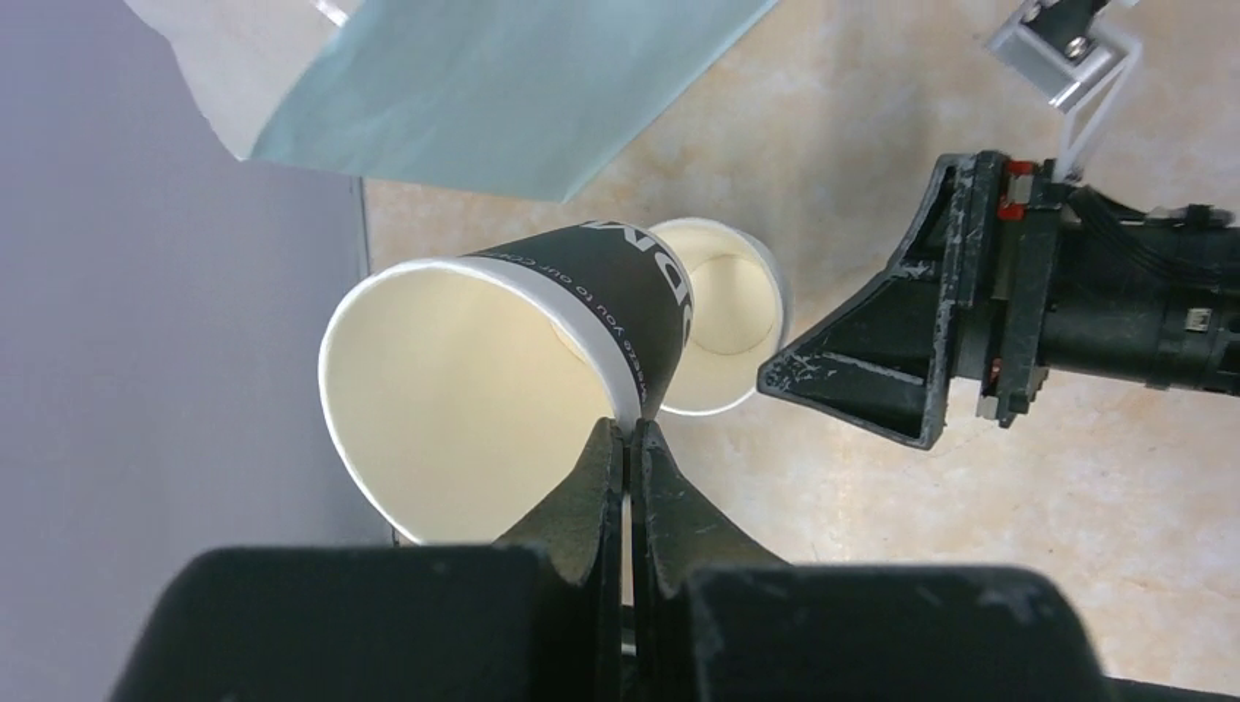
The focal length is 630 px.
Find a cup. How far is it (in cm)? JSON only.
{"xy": [509, 342], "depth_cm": 19.4}
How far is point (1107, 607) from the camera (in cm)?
39.3
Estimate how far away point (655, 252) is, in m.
0.180
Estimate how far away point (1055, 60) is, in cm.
21.9
